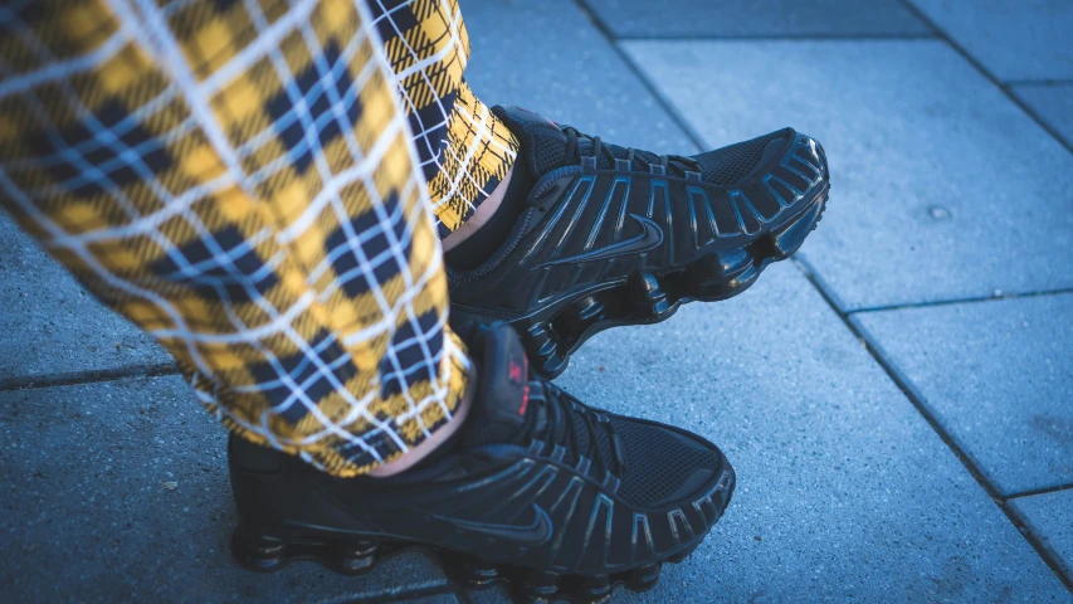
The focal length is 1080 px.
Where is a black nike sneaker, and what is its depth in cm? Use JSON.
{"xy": [637, 232], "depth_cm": 69.4}
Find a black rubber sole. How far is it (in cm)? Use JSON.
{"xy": [659, 293], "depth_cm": 71.9}
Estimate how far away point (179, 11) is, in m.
0.408
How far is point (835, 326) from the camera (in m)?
0.837
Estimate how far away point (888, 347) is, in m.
0.824
